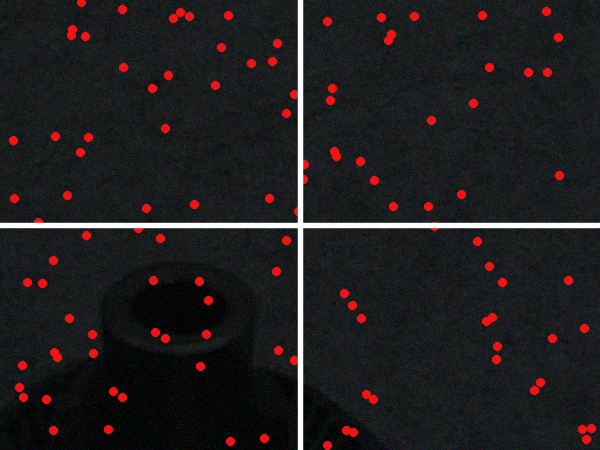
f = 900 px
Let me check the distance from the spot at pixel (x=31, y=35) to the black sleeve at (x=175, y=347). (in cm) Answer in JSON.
{"result_cm": 14.3}
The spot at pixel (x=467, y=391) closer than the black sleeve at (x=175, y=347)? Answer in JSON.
{"result": false}
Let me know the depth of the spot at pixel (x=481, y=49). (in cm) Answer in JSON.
{"result_cm": 21.1}
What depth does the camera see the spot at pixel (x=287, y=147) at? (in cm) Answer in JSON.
{"result_cm": 20.5}
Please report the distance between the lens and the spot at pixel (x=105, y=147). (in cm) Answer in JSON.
{"result_cm": 20.9}
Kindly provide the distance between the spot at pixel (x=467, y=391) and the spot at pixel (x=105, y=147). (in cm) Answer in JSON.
{"result_cm": 9.8}
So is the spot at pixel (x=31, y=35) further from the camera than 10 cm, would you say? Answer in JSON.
{"result": true}
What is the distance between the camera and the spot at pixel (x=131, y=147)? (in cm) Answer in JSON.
{"result_cm": 20.8}
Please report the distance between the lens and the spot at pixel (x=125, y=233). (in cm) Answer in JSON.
{"result_cm": 20.0}
